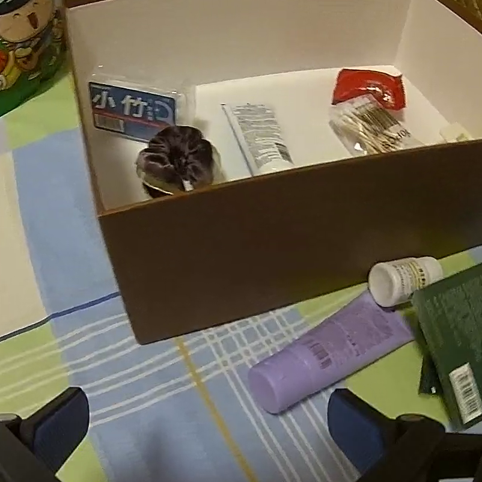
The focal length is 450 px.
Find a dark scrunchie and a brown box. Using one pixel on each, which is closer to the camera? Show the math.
Dark scrunchie: pixel (179, 163), depth ~ 29.6 cm
Brown box: pixel (278, 227), depth ~ 19.8 cm
Comparison: 19.8 < 29.6
Closer: brown box
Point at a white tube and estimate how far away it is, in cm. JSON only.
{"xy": [260, 137], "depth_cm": 32.2}
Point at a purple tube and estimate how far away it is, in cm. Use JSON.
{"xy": [330, 351], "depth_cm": 23.0}
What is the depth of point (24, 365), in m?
0.250
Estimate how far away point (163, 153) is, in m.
0.296
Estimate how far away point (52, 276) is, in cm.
28.3
